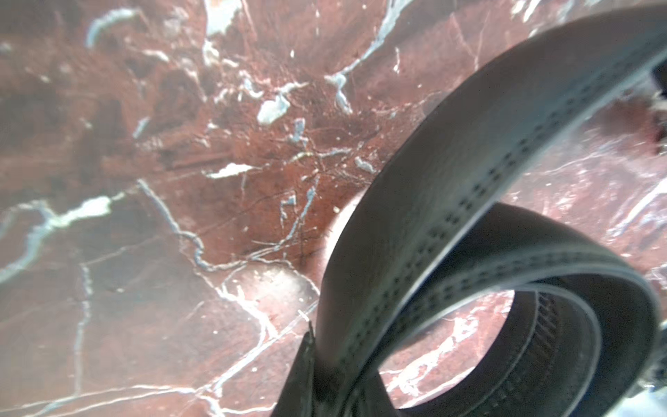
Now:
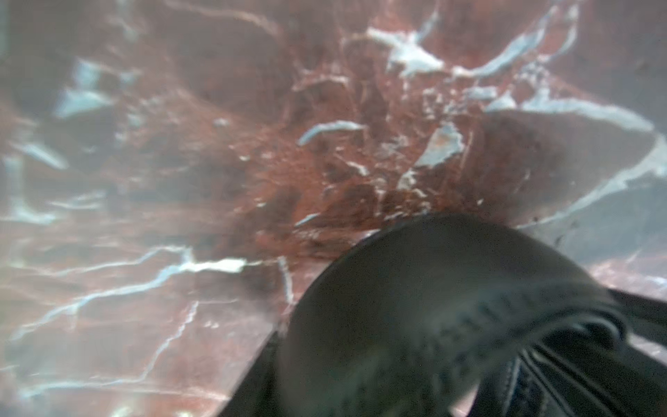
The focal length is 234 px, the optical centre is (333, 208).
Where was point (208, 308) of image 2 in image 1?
[99, 267]
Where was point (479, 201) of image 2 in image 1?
[291, 53]
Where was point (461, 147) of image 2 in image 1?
[238, 3]
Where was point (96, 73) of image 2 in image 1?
out of view
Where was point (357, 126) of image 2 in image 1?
[131, 10]
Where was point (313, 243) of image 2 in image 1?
[162, 153]
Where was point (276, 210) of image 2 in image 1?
[106, 127]
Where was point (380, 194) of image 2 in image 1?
[195, 76]
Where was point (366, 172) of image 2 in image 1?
[167, 56]
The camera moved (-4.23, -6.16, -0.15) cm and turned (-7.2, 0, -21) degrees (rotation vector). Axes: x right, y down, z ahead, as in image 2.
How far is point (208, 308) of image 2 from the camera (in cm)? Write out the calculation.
Same point in image 1: (99, 267)
Lens distortion: small
Corrected for the turn = (99, 267) rotated by (7.2, 0, 21) degrees = (99, 150)
Disparity in y = 150 - 308 = -158 px
Pixels from centre = 150 - 208 = -58 px
Depth = (focal length * move down - pixels from centre * move ahead) / disparity = (234 * (-6.16) - (-58) * (-0.15)) / (-158) = (-1441.44 - 8.7) / (-158) = -1450.14 / (-158) = 9.2 cm
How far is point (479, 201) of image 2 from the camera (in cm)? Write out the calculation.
Same point in image 1: (291, 53)
Lens distortion: small, but non-square pixels can throw off triangulation
Depth ≈ 7.8 cm
